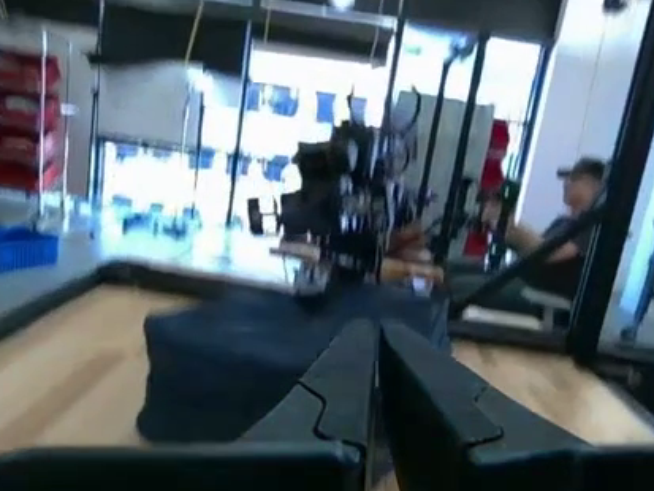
The 3D distance between the spot at pixel [143, 49] and the spot at pixel [181, 138] comes to 0.7 meters.
As for the spot at pixel [64, 323] and the spot at pixel [181, 138], the farther away is the spot at pixel [181, 138].
From the spot at pixel [558, 125] to the spot at pixel [317, 208] it is 3.4 meters.
The estimated depth of the spot at pixel [558, 125] from the camera is 3.5 meters.
